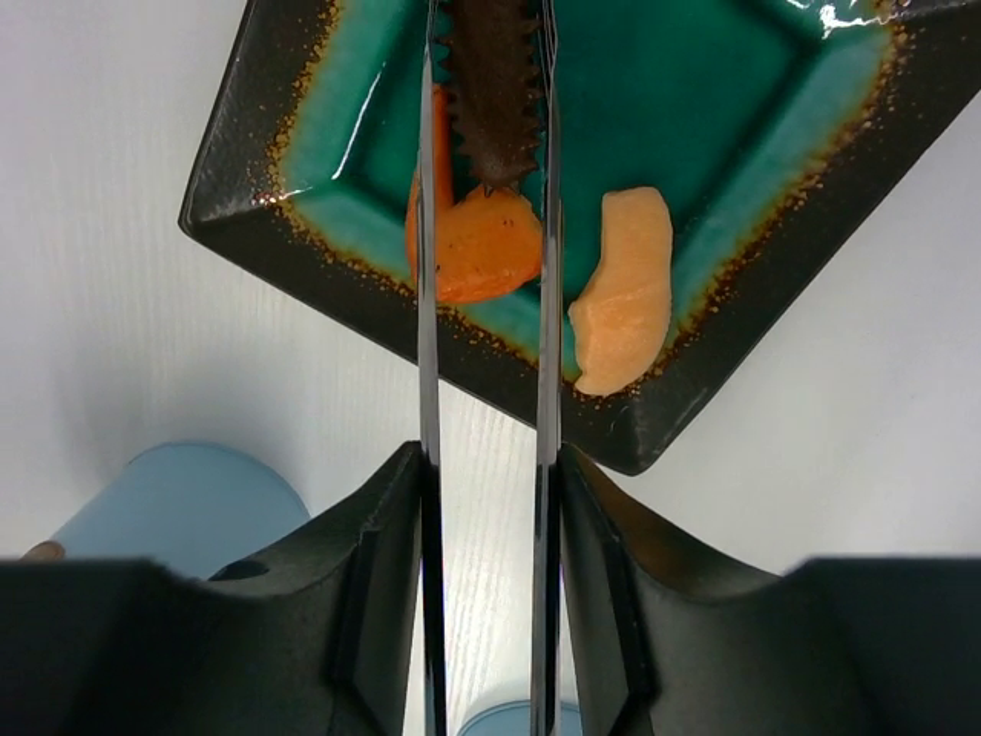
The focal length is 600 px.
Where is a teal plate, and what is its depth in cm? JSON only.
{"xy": [774, 115], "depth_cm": 19.9}
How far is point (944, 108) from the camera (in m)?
0.18
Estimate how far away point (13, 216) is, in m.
0.24
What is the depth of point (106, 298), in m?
0.26
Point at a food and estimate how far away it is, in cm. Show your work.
Position in the image: (621, 313)
Edges: (618, 390), (622, 193)
Apparent size = sqrt((622 - 618)^2 + (390 - 193)^2) = 197 px
Real size ≈ 7.4 cm
Distance = focal length * real size / apparent size = 600 * 7.4 / 197 = 22.5 cm
